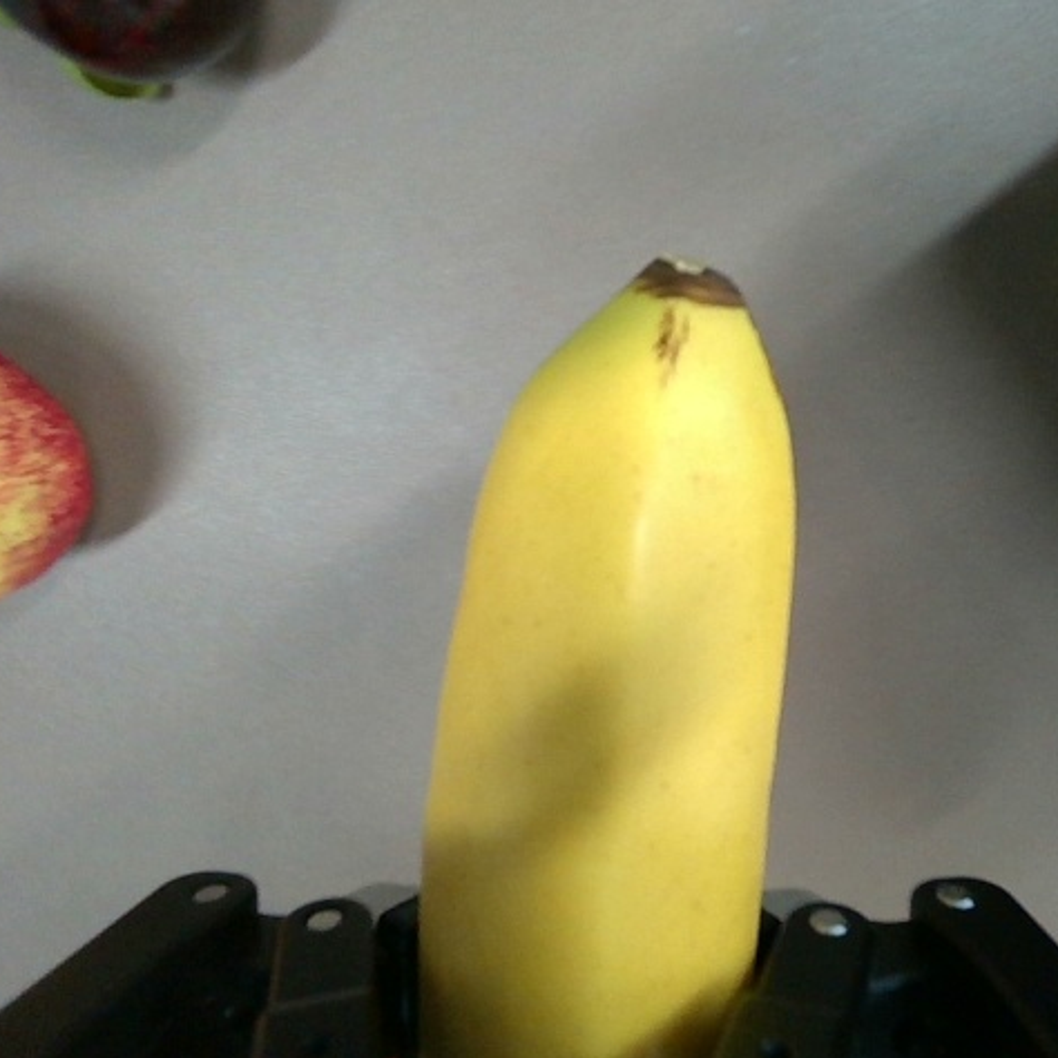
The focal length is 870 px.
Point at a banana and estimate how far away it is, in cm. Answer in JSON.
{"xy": [603, 753], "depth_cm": 9.9}
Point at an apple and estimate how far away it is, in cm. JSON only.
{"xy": [12, 489], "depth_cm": 19.6}
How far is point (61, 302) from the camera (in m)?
0.229
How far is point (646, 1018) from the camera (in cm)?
10.0
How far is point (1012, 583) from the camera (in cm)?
26.1
